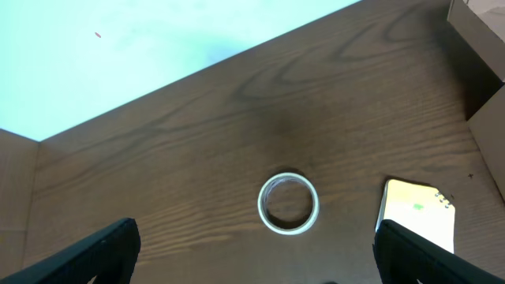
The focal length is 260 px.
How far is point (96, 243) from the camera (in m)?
0.072
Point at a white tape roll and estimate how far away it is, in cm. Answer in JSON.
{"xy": [286, 177], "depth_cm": 39.8}
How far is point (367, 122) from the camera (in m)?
0.412
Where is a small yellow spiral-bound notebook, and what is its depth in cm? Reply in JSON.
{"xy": [416, 206], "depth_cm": 33.5}
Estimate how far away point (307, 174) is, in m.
0.411
